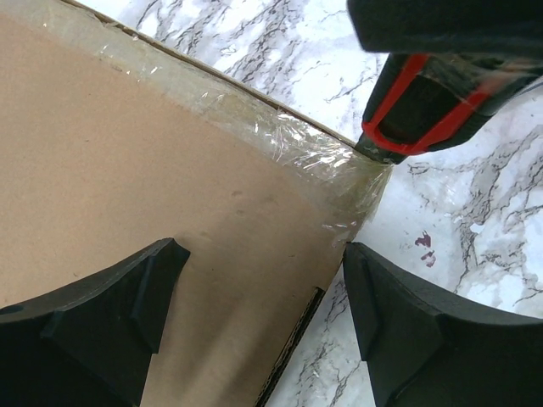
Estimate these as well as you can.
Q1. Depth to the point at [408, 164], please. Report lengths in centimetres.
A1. 21.4 cm

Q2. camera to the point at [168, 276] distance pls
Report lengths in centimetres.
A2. 13.7 cm

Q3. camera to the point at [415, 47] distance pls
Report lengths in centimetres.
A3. 6.5 cm

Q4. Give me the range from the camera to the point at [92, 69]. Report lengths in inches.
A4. 6.6 in

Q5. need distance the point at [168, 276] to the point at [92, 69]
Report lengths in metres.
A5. 0.113 m

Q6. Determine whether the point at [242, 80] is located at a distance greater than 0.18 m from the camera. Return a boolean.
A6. true

